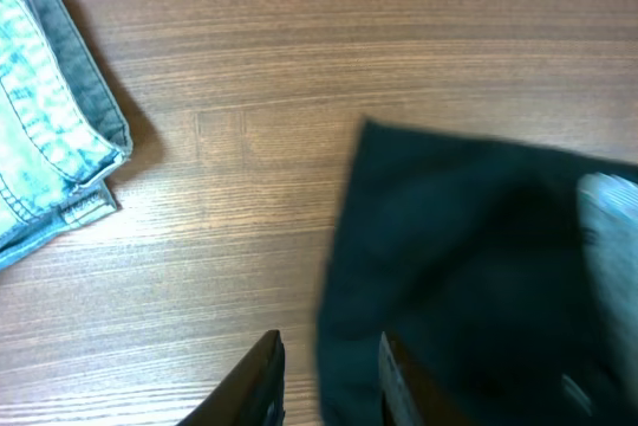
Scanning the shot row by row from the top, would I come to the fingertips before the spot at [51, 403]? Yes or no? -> yes
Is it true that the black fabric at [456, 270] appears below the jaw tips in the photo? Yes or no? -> no
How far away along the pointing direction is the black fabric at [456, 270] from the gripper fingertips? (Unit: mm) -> around 205 mm
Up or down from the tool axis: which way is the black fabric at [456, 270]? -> down
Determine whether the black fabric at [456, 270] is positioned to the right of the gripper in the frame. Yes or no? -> yes
